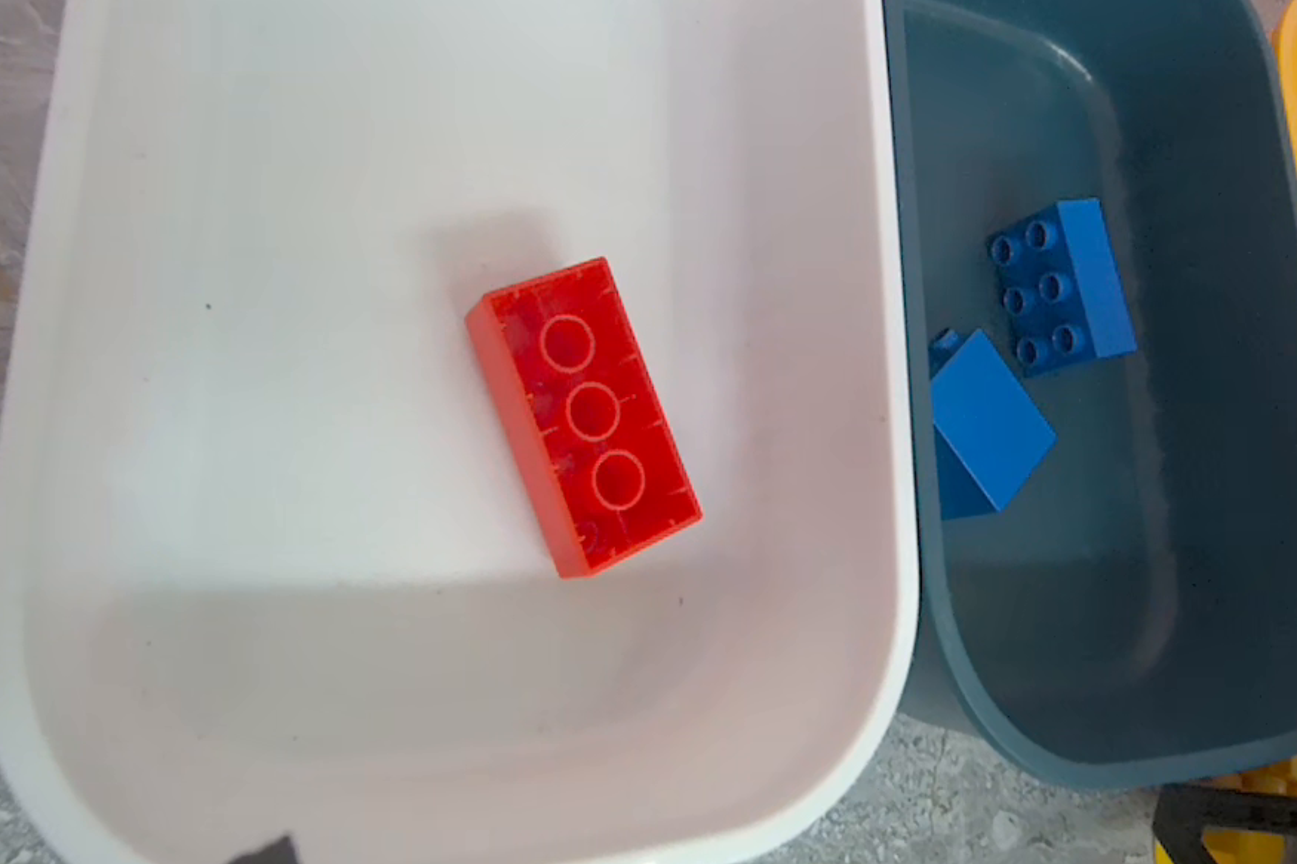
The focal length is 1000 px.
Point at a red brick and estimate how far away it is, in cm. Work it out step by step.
Position in the image: (584, 415)
Endpoints: (530, 281), (635, 557)
Size in pixels = √((635 − 530)² + (557 − 281)²) = 295 px
Physical size ≈ 6.5 cm
Depth = focal length × physical size ÷ size in pixels = 1000 × 6.5 ÷ 295 = 22.0 cm
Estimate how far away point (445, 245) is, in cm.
24.7
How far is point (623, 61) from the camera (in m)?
0.28
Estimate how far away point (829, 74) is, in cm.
25.6
